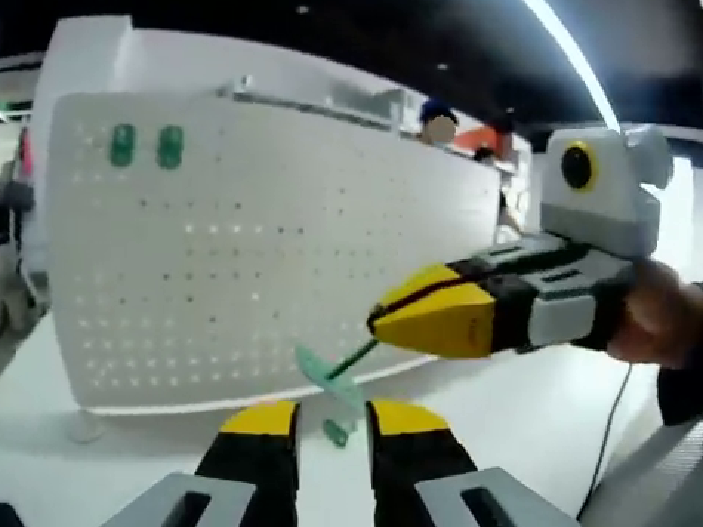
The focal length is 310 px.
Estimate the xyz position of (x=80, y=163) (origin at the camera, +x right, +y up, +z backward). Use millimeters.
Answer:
(-263, 96, -211)

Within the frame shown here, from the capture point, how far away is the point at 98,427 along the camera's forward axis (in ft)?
0.79

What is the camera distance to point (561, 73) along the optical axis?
2.54m

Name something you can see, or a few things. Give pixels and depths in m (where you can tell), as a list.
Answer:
- white desk [14, 440]
- upright white pegboard [265, 277]: 0.352 m
- green hook assembly [327, 369]

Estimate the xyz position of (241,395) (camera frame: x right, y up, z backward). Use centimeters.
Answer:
(-13.9, -17.4, -36.6)

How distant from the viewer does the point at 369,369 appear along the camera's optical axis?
18.91 inches

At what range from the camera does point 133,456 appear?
0.22 meters

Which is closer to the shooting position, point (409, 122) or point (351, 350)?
point (351, 350)

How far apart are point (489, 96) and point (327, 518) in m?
4.22

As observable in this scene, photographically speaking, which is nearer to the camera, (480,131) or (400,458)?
(400,458)

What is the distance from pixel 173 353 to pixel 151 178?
19.4 cm

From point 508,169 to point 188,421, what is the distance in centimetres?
474.2

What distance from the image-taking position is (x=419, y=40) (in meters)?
2.42

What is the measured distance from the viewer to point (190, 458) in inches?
9.98

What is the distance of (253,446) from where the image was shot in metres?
0.08

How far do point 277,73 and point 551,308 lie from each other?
119.33 inches

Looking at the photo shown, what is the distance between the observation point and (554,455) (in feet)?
0.94

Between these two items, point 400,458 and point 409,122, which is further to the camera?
point 409,122
